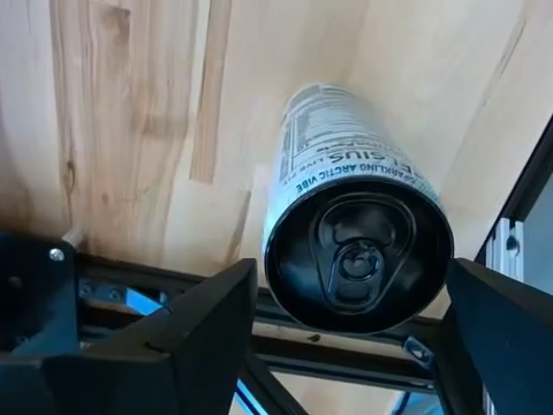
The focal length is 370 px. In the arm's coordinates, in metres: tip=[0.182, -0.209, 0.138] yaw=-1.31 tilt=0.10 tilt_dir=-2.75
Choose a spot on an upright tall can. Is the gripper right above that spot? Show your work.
Upright tall can: at (349, 231)
Going straight down, the gripper lands at: (357, 276)
Error right in the image ≈ -0.002 m
Error up in the image ≈ 0.014 m
Image right, in the arm's axes = (cos(yaw), sin(yaw)) = (cos(-1.31), sin(-1.31)) = (0.258, -0.966)
Image up, in the arm's axes = (-sin(yaw), cos(yaw)) = (0.966, 0.258)
Move = error right × image right + error up × image up = -0.002 × (0.258, -0.966) + 0.014 × (0.966, 0.258) = (0.013, 0.006) m
Target = tip + move = (0.182, -0.209) + (0.013, 0.006) = (0.195, -0.203) m
Distance to move = √(0.013² + 0.006²) = 0.014 m
Lined up (within 0.02 m)? 0.014 < 0.02, so yes
